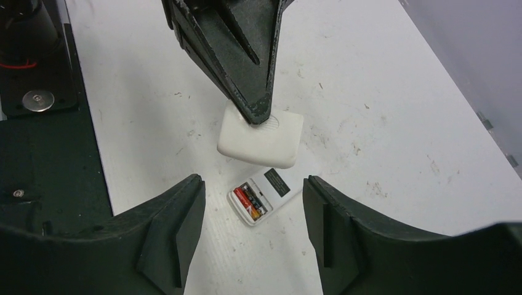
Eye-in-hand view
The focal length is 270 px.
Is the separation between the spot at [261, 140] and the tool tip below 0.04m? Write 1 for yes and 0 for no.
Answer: 1
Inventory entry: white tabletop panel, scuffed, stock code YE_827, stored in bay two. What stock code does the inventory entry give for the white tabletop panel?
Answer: The stock code given for the panel is YE_827.
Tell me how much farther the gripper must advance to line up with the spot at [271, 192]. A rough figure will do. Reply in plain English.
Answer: 0.09m forward.
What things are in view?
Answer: Black gripper fingers, a black robot part, a white rounded block, a small white item with red and black parts, a white surface
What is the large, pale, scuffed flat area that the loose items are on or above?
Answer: A white work surface
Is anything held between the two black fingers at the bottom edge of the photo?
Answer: No, nothing appears to be held between those two fingers.
